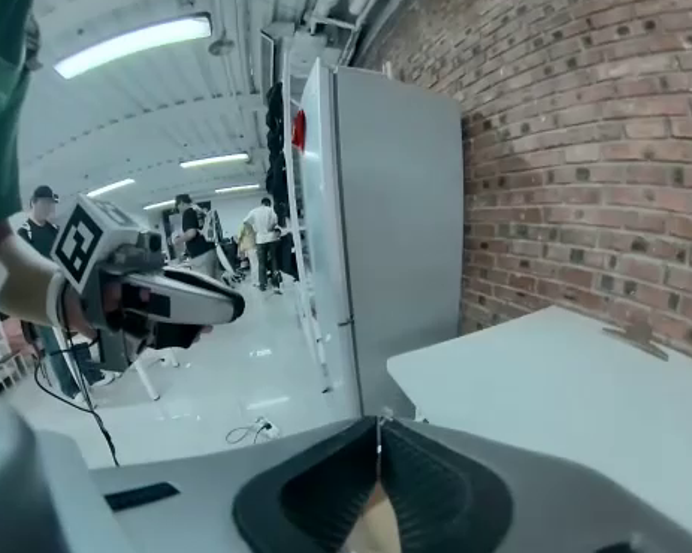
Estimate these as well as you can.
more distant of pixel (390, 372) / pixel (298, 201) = pixel (298, 201)
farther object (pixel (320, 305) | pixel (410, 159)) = pixel (320, 305)
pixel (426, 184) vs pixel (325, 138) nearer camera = pixel (325, 138)
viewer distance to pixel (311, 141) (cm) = 73.1
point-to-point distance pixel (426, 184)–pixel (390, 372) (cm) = 65.8
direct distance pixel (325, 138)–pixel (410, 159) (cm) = 28.8
